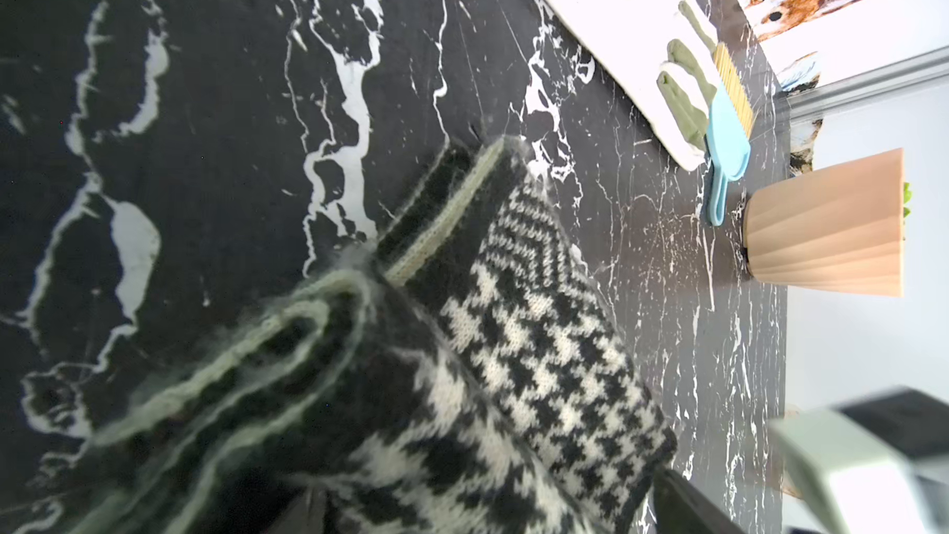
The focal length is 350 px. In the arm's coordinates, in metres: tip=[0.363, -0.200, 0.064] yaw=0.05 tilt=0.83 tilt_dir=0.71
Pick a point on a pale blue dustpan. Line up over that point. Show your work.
Pale blue dustpan: pixel (727, 137)
Going straight down, the gripper lands at: (403, 432)
Error right in the image ≈ 0.338 m
Error up in the image ≈ 0.191 m
Image right, in the arm's axes = (cos(yaw), sin(yaw)) = (cos(0.05), sin(0.05)) = (0.999, 0.050)
Image up, in the arm's axes = (-sin(yaw), cos(yaw)) = (-0.050, 0.999)
Move = error right × image right + error up × image up = 0.338 × (0.999, 0.050) + 0.191 × (-0.050, 0.999) = (0.328, 0.208) m
Target = tip + move = (0.363, -0.200) + (0.328, 0.208) = (0.691, 0.008) m
Distance to move = √(0.328² + 0.208²) = 0.388 m
Lined up before the move (within 0.02 m)? 0.388 ≥ 0.02, so no
